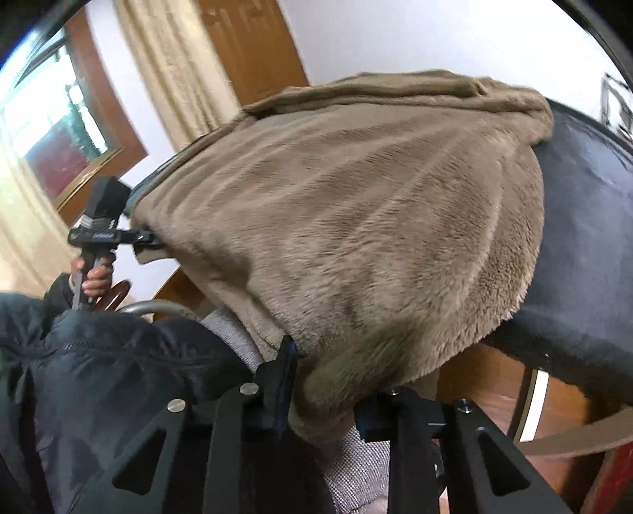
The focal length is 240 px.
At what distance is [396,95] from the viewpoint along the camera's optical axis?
20.6 cm

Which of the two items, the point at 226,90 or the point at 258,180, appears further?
the point at 226,90

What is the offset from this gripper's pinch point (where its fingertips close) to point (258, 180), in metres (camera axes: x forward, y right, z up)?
(0.021, -0.042, 0.101)

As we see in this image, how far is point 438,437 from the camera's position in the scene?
0.06 m

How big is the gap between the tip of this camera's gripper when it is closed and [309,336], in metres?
0.04

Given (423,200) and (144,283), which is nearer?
(423,200)

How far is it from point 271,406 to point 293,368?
0.02 m

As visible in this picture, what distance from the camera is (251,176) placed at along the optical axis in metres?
0.16

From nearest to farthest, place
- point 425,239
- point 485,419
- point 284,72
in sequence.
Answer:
1. point 485,419
2. point 425,239
3. point 284,72

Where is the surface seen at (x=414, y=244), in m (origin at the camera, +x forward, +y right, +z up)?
(0.088, 0.036, 0.013)

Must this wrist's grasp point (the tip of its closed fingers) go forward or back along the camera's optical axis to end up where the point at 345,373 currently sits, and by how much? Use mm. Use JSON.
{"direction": "back", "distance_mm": 44}

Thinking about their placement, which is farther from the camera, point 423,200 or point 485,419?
point 423,200

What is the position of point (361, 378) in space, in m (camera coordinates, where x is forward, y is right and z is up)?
(0.082, 0.015, -0.036)

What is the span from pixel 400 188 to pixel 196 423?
0.13m

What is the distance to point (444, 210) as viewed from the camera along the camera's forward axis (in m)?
0.09

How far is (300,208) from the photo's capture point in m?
0.12

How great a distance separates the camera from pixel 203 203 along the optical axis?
16.2 cm

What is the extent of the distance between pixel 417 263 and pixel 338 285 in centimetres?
3.1

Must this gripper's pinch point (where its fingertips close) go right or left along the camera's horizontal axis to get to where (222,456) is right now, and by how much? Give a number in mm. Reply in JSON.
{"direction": "left", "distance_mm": 27}

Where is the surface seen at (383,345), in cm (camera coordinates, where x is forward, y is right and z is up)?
(8.1, 2.2, -2.4)

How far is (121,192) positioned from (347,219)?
0.46 m

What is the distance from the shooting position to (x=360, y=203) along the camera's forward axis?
109 millimetres

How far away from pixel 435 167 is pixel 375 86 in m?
0.20

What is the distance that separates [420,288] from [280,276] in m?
0.06

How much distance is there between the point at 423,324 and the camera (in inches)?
3.04

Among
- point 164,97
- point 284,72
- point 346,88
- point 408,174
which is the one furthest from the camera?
point 284,72

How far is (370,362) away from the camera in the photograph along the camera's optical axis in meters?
0.08
